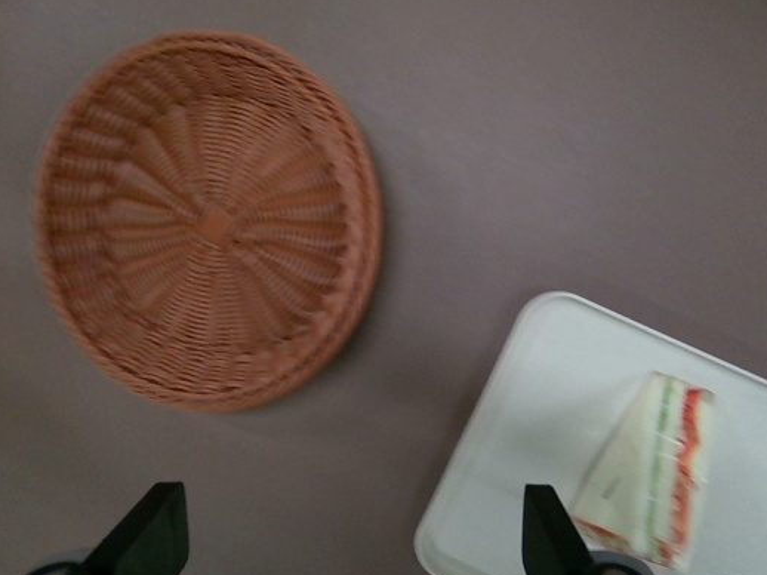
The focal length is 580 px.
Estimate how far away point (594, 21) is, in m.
0.439
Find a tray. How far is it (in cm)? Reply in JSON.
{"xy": [517, 434], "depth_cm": 47.2}
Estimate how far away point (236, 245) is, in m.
0.486
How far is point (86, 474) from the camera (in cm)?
54.0
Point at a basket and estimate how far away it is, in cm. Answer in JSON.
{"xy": [206, 218], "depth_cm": 48.7}
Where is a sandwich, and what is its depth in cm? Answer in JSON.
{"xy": [655, 466], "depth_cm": 44.1}
